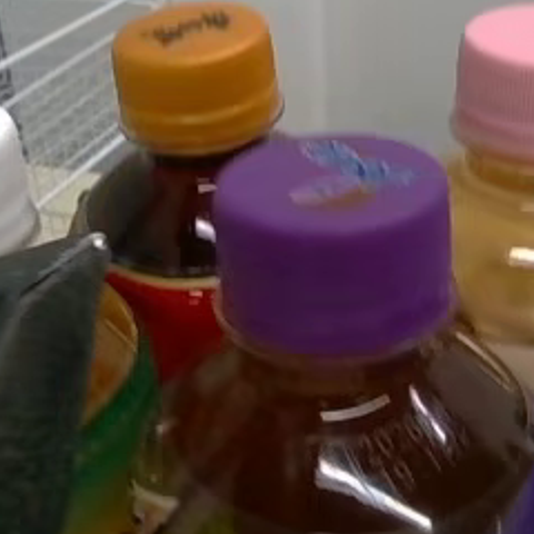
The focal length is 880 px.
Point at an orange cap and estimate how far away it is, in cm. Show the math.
Pixel: (194, 65)
Opposite edges: (118, 89), (275, 66)
Apparent span = √((275 - 118)² + (89 - 66)²) = 159 px
Actual span ≈ 3.0 cm
Distance = focal length · actual span / apparent span = 880 · 3.0 / 159 = 16.6 cm
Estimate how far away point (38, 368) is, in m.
0.077
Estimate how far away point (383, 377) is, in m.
0.113
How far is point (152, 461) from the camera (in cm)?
12.7
